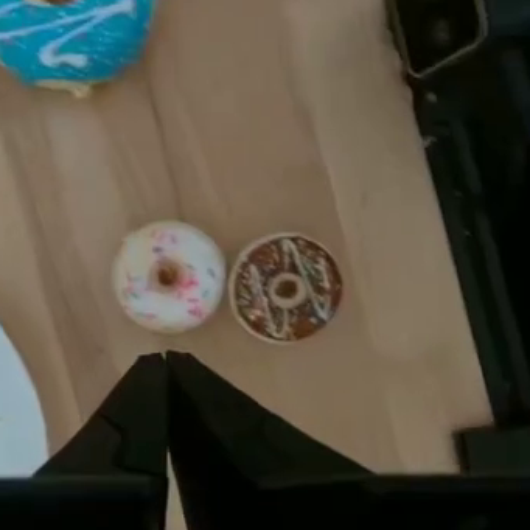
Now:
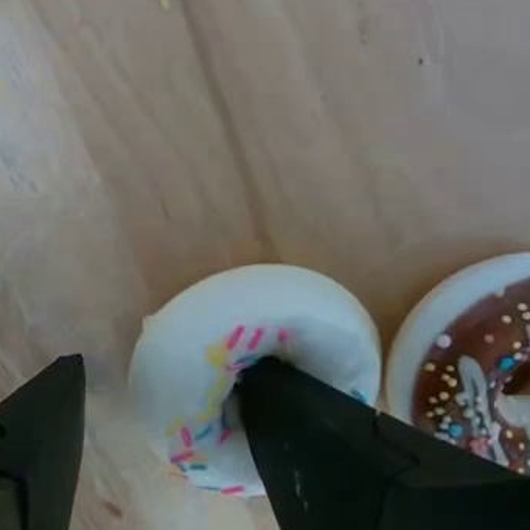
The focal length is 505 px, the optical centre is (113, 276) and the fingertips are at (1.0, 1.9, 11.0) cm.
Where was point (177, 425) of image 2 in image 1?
[125, 271]
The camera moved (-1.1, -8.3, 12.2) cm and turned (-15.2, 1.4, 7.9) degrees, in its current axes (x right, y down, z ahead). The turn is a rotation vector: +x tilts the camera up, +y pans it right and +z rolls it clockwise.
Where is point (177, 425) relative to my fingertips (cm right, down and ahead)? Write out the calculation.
Match in image 1: (125, 271)
Lens distortion: small
Corrected for the turn = (125, 271) rotated by (15.2, -1.4, -7.9) degrees = (103, 133)
Parallax in y = 133 − 425 = -292 px
Pixels from centre = 133 − 276 = -143 px
Depth = (focal length × move down − pixels from centre × move ahead) ÷ parallax = (505 × (-8.3) − (-143) × 12.2) ÷ (-292) = (-4191.5 − (-1744.6)) ÷ (-292) = -2446.9 ÷ (-292) = 8.4 cm
Right of the camera = (x − centre x) × depth ÷ focal length = (177 − 113) × 8.4 ÷ 505 = 1.1 cm
Down from the camera = (y − centre y) × depth ÷ focal length = (425 − 276) × 8.4 ÷ 505 = 2.5 cm
Offset = (right, down, depth) − fingertips = (1.1, 2.5, 8.4) − (1.0, 1.9, 11.0) = (0.1, 0.6, -2.6) cm
Would closing now pinch that exact spot? maybe
